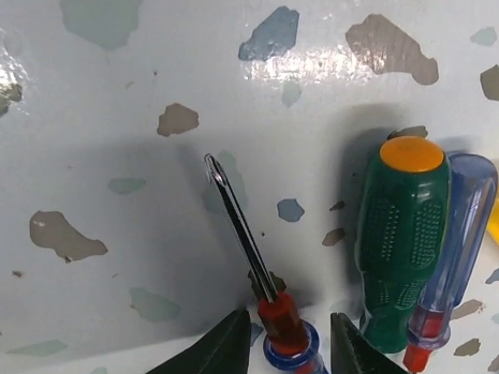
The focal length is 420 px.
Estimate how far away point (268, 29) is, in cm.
9.4
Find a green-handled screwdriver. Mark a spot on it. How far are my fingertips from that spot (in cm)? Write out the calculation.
Where the fingertips would meet: at (288, 319), depth ≈ 14.8 cm
Green-handled screwdriver: at (406, 197), depth ≈ 11.1 cm
Forward = object depth - fingertip depth = 11.1 - 14.8 = -3.7 cm
Right of the fingertips ≈ 3.3 cm
Down from the fingertips ≈ -3.8 cm
Total distance = sqrt(forward^2 + right^2 + down^2) = sqrt((-3.7)^2 + 3.3^2 + (-3.8)^2) = 6.2 cm
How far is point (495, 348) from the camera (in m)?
0.24
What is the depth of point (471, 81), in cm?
12.2
